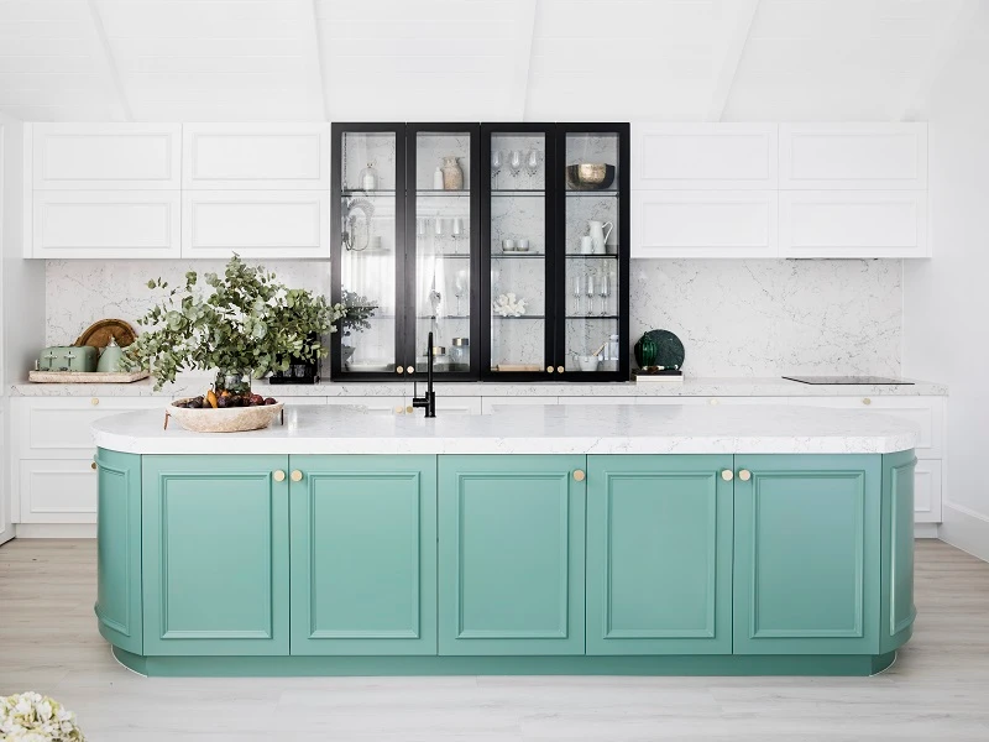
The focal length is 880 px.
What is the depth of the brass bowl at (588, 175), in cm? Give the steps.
Edges: (567, 176), (615, 176)
True size ≈ 26.9 cm
Size in pixels = 615 − 567 = 48 px
Depth = focal length × true size / size in pixels = 880 × 26.9 / 48 = 493.2 cm
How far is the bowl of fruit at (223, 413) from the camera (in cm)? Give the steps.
Edges: (165, 411), (282, 411)
True size ≈ 39.0 cm
Size in pixels = 282 − 165 = 117 px
Depth = focal length × true size / size in pixels = 880 × 39.0 / 117 = 293.3 cm
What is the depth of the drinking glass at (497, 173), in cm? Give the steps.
Edges: (498, 150), (496, 190)
True size ≈ 22.3 cm
Size in pixels = √((498 − 496)² + (190 − 150)²) = 40 px
Depth = focal length × true size / size in pixels = 880 × 22.3 / 40 = 490.6 cm
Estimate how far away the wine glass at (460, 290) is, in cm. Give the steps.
Edges: (462, 269), (461, 316)
True size ≈ 26.4 cm
Size in pixels = √((462 − 461)² + (316 − 269)²) = 47 px
Depth = focal length × true size / size in pixels = 880 × 26.4 / 47 = 494.3 cm
